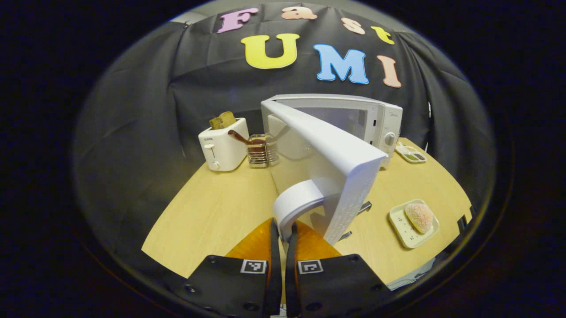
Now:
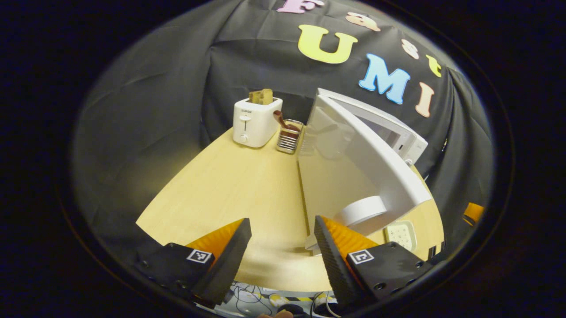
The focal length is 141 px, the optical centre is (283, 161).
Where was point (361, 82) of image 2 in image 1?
[319, 75]
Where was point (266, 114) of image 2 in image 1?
[225, 136]
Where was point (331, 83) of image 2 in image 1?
[290, 86]
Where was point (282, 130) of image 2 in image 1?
[248, 147]
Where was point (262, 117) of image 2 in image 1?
[223, 140]
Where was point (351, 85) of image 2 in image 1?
[311, 81]
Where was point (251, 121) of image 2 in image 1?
[215, 147]
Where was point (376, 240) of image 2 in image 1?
[380, 236]
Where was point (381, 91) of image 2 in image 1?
[342, 77]
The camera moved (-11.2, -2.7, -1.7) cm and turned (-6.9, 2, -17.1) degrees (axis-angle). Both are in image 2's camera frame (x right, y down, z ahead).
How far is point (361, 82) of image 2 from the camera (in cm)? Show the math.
Same point in image 1: (319, 75)
Lens distortion: too large to triangulate
Depth by eye ≈ 66.9 cm
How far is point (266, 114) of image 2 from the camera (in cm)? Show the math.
Same point in image 1: (225, 136)
Lens distortion: too large to triangulate
Depth by eye ≈ 46.4 cm
